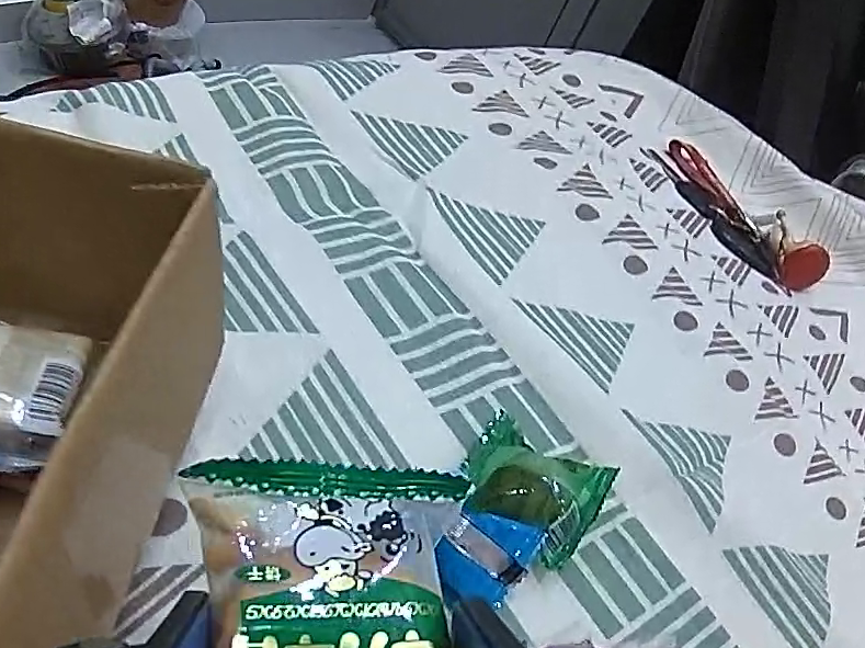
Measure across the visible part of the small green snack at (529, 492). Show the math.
Real size ~ 5.7 cm
Opposite edges: (466, 459), (591, 524)
Apparent size = sqrt((591 - 466)**2 + (524 - 459)**2) = 141 px
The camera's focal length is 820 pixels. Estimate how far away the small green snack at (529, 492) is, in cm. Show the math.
Distance = focal length * real size / apparent size = 820 * 5.7 / 141 = 33.1 cm
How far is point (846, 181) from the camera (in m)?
0.669
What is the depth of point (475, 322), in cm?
39.2
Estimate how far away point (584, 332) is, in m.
0.412
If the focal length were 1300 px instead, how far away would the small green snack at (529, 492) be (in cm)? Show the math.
Distance = focal length * real size / apparent size = 1300 * 5.7 / 141 = 52.6 cm
